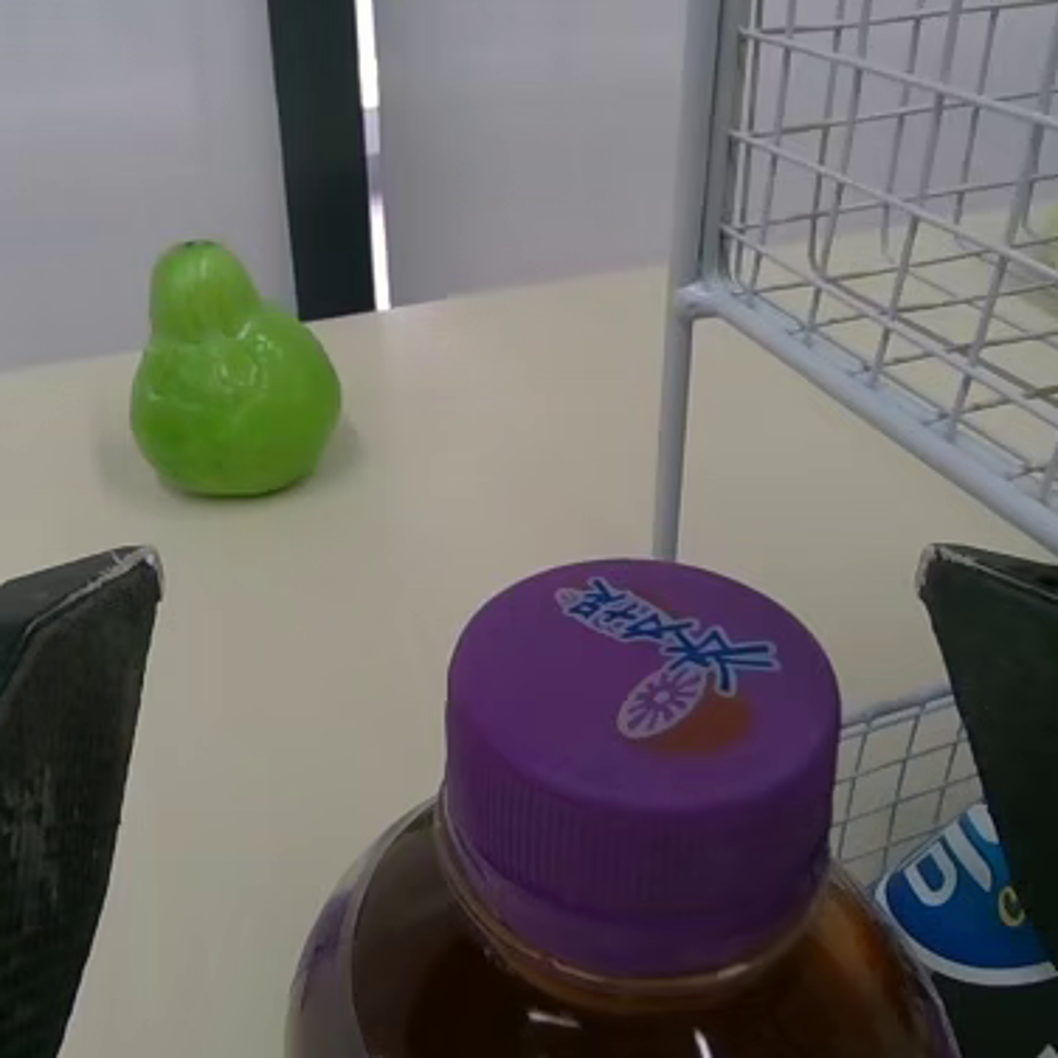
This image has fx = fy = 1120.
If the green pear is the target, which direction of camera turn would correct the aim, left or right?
left

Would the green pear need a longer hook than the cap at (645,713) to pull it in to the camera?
yes

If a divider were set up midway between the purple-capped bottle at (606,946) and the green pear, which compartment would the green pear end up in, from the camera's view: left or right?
left

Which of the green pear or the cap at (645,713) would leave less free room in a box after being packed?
the green pear

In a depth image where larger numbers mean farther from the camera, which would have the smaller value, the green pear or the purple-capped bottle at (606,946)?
the purple-capped bottle

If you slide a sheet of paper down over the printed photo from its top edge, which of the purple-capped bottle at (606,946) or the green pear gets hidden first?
the green pear

